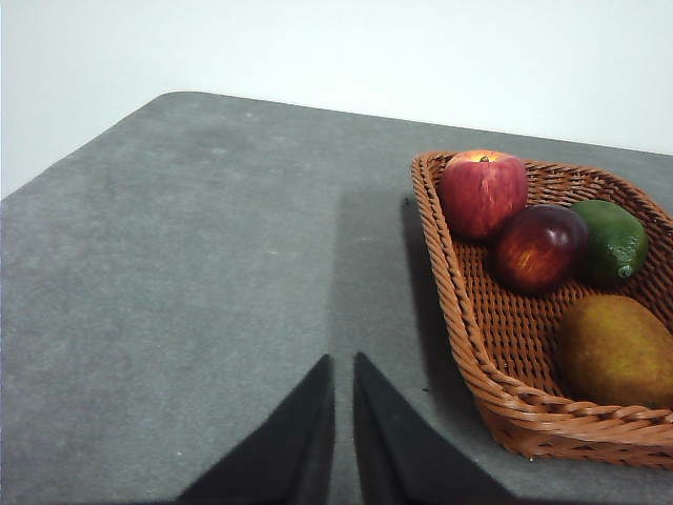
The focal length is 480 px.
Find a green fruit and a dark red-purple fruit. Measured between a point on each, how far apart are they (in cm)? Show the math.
Green fruit: pixel (612, 239), depth ≈ 33.9 cm
Dark red-purple fruit: pixel (541, 245), depth ≈ 31.9 cm
Gap in the image plane ≈ 5.9 cm
Depth gap = 33.9 - 31.9 = 2.0 cm
Total distance = √(gap in the image plane² + depth gap²) = √(5.9² + 2.0²) = 6.2 cm
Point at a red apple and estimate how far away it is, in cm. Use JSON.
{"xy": [484, 190], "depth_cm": 36.2}
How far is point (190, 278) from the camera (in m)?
0.330
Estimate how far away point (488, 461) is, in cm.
23.6
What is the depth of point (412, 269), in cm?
37.1
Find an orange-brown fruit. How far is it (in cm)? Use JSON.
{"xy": [614, 350], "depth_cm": 25.0}
